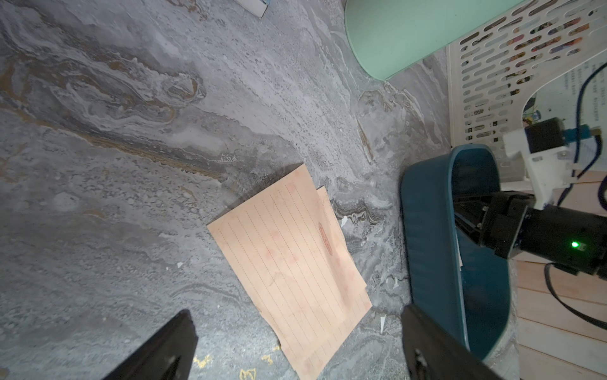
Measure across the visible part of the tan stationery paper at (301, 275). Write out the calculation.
Real size ≈ 10.3 cm
Edge pixels: (255, 304), (346, 248)
Size in pixels = √((346 − 255)² + (304 − 248)²) = 107 px
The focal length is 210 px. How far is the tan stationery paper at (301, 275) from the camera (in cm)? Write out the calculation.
Distance from the camera = focal length × real size / size in pixels = 210 × 10.3 / 107 = 20.2 cm
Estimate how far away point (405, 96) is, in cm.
30.5
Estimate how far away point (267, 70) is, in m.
0.191
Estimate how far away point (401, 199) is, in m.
0.281
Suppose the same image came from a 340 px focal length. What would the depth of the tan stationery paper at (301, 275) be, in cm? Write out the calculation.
Distance from the camera = focal length × real size / size in pixels = 340 × 10.3 / 107 = 32.7 cm
